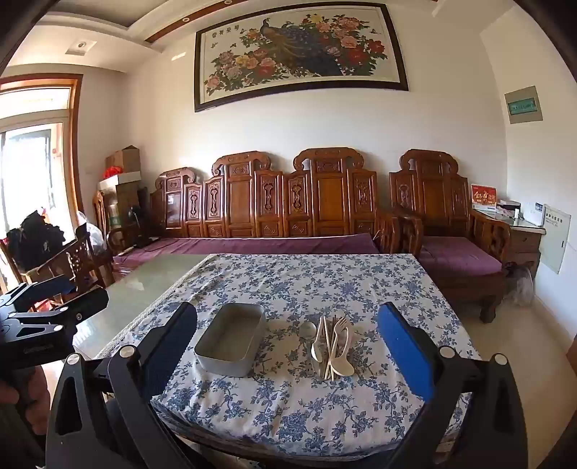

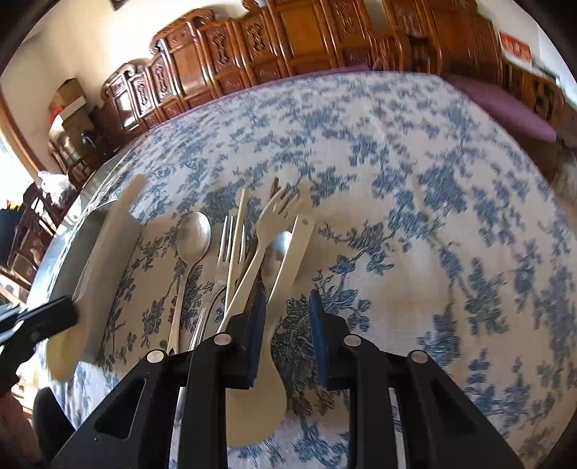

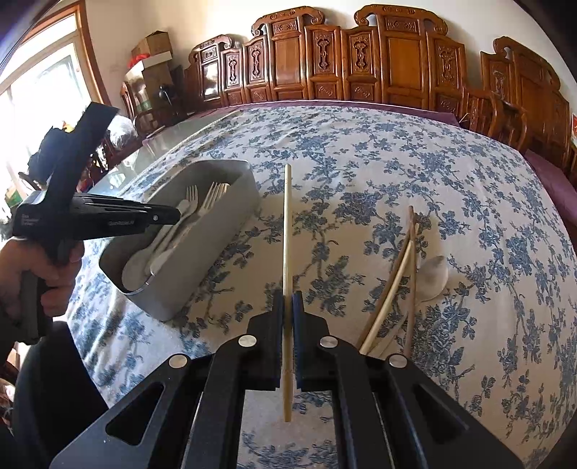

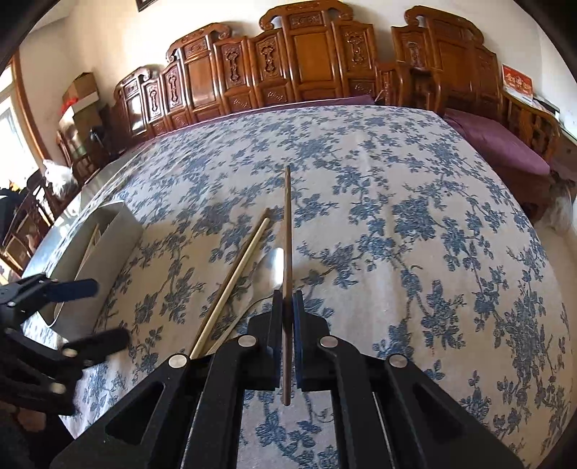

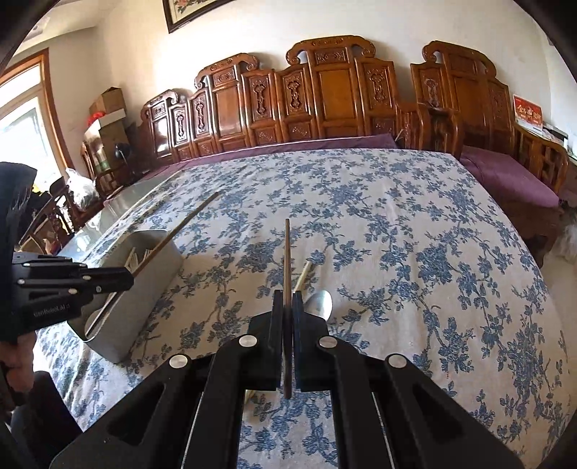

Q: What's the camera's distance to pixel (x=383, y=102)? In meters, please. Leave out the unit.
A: 0.95
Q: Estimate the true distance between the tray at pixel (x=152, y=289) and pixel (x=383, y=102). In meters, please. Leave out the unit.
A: 1.29
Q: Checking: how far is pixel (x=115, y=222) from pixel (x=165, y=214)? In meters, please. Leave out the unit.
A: 0.28
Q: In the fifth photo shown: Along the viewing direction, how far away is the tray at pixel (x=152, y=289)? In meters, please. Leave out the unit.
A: 0.25
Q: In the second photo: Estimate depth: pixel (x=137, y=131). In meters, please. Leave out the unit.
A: 1.29
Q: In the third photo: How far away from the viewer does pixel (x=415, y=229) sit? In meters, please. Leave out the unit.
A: 0.21
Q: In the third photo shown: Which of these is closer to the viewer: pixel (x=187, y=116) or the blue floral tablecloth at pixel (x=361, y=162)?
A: blue floral tablecloth at pixel (x=361, y=162)
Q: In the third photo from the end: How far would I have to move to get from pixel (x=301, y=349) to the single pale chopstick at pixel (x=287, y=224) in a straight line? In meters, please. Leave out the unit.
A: 0.10
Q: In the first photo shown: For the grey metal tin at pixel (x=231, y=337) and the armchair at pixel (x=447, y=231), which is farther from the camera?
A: armchair
